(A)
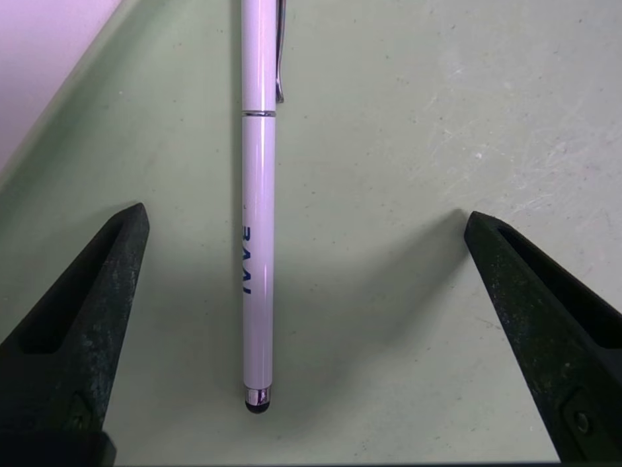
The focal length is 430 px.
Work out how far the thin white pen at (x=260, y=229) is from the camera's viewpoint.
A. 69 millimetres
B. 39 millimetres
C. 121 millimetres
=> C.
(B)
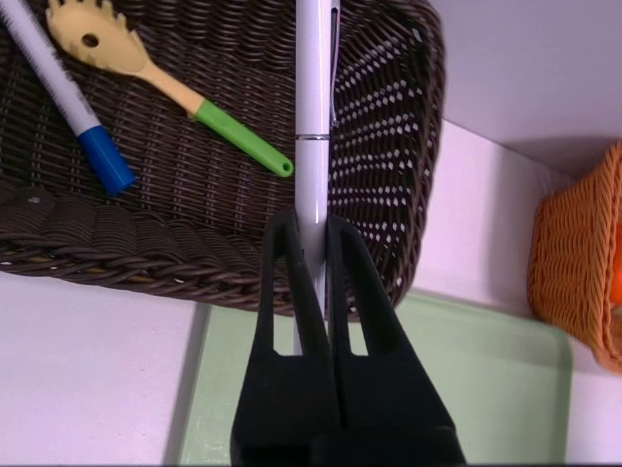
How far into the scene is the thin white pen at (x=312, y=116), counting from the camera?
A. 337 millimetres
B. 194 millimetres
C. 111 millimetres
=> C.
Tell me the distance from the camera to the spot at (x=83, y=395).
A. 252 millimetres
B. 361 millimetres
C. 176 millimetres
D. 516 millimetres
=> A.
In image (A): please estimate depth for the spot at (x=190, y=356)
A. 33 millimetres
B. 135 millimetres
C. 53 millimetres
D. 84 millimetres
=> B.
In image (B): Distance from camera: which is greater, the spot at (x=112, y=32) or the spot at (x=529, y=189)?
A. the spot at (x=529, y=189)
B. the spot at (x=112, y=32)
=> A.
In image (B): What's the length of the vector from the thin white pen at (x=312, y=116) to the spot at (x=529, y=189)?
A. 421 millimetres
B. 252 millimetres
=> A.
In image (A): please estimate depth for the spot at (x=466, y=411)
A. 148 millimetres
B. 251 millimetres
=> A.
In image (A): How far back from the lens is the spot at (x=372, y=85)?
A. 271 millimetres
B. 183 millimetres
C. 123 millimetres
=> C.
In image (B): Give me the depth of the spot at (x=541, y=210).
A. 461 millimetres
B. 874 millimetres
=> A.
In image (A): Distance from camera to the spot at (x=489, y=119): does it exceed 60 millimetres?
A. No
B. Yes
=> B.
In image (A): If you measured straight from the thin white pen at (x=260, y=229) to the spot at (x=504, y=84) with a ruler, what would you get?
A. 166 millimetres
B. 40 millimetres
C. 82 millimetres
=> C.
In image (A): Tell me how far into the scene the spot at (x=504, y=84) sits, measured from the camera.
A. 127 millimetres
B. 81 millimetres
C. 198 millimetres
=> A.
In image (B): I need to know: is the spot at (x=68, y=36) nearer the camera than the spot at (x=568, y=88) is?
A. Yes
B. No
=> A.
